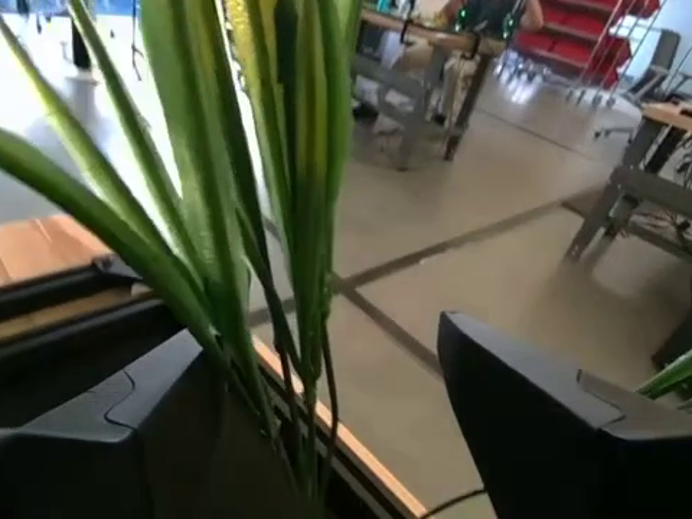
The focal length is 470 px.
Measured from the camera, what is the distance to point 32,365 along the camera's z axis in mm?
286

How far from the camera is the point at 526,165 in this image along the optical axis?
367.9 centimetres

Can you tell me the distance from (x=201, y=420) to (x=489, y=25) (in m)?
3.345

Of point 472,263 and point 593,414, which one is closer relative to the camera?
point 593,414

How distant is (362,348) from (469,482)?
1.697 feet

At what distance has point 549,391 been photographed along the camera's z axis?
72 mm

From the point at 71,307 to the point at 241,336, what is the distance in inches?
11.61

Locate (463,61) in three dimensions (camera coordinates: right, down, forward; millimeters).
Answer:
(715, -1220, 2930)

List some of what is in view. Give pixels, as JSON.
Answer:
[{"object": "green stems", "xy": [274, 216]}]

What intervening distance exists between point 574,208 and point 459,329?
3418mm

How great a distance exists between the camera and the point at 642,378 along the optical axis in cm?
186.2

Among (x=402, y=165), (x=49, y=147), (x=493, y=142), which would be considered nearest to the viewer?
(x=49, y=147)

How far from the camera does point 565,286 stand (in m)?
2.303

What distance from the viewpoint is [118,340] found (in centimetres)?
32.5

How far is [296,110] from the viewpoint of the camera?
0.283ft

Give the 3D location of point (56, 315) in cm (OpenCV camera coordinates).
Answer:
(-20.6, 4.0, 31.5)

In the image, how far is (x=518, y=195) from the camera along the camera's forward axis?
10.245ft

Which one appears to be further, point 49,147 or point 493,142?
point 493,142
